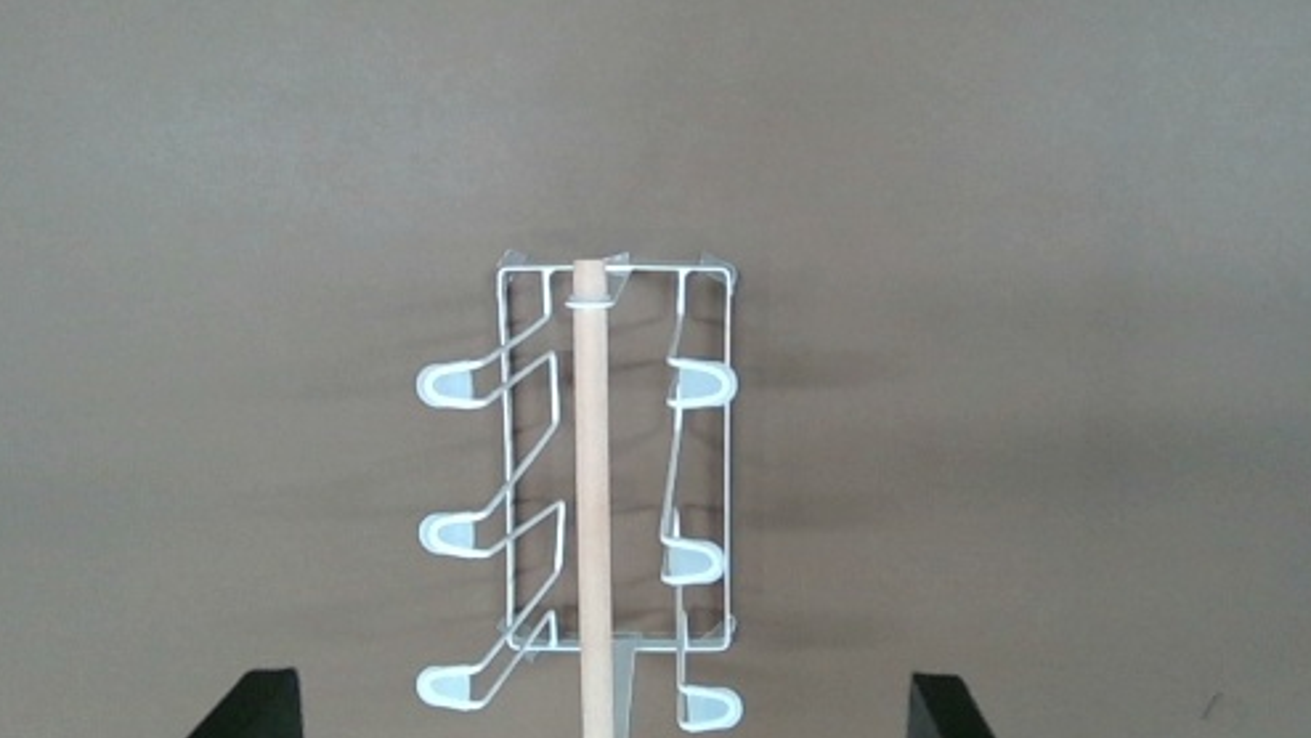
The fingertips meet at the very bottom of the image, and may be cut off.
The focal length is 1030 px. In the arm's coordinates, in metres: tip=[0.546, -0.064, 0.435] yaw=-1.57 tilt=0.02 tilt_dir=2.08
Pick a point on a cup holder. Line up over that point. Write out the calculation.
Cup holder: pixel (691, 561)
Spot straight below the gripper: (666, 380)
Error right in the image ≈ 0.013 m
Error up in the image ≈ -0.059 m
Image right, in the arm's axes = (cos(yaw), sin(yaw)) = (cos(-1.57), sin(-1.57)) = (0.001, -1.000)
Image up, in the arm's axes = (-sin(yaw), cos(yaw)) = (1.000, 0.001)
Move = error right · image right + error up · image up = 0.013 · (0.001, -1.000) + (-0.059) · (1.000, 0.001) = (-0.059, -0.013) m
New position = tip + move = (0.546, -0.064) + (-0.059, -0.013) = (0.487, -0.077) m
Length of the move = √((-0.059)² + (-0.013)²) = 0.060 m
Lined up to begin with (within 0.02 m)? 0.060 ≥ 0.02, so no
